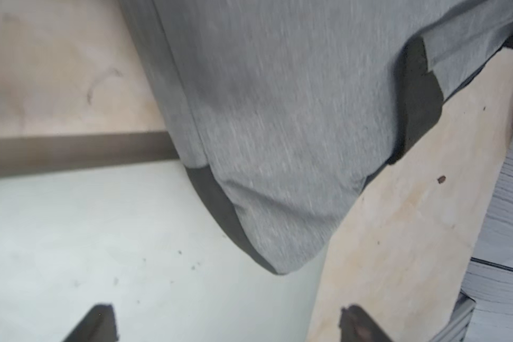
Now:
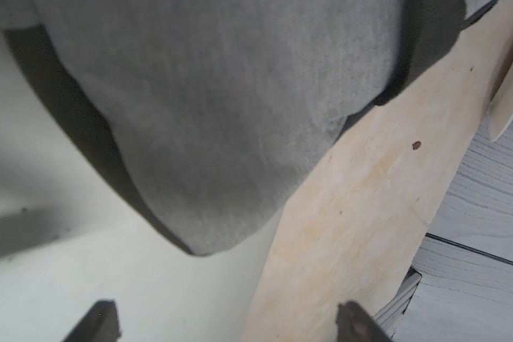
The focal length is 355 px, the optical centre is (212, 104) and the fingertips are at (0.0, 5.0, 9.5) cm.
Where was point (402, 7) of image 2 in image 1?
[395, 101]
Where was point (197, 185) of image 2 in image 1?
[279, 233]
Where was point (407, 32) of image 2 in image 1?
[401, 116]
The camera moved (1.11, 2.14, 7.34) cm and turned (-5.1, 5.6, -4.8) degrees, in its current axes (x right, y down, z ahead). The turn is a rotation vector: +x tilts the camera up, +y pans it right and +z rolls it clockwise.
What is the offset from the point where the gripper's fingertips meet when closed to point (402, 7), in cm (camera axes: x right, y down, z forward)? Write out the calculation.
In image 1: (395, 101)
Lens distortion: small
Corrected for the turn = (395, 101) rotated by (5.1, -5.6, 4.8) degrees = (354, 83)
Shift in y = 83 - 7 = 76 px
Pixels from centre = 83 - 104 = -21 px
Depth = (focal length * move down - pixels from centre * move ahead) / shift = (355 * 2.14 - (-21) * 7.34) / 76 = (759.7 - (-154.14)) / 76 = 913.84 / 76 = 12.0 cm
Right of the camera ~ 6.4 cm
Down from the camera ~ -3.1 cm
From the fingertips = (right, down, depth) - fingertips = (6.4, -3.1, 12.0) - (0.0, 5.0, 9.5) = (6.4, -8.1, 2.5) cm
Between the fingers? no
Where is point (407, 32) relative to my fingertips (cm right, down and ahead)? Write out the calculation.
In image 1: (401, 116)
Lens distortion: small, but non-square pixels can throw off triangulation
Depth ~ 13.7 cm
Right of the camera ~ 7.5 cm
Down from the camera ~ -2.6 cm
From the fingertips = (right, down, depth) - fingertips = (7.5, -2.6, 13.7) - (0.0, 5.0, 9.5) = (7.5, -7.6, 4.2) cm
Between the fingers? no
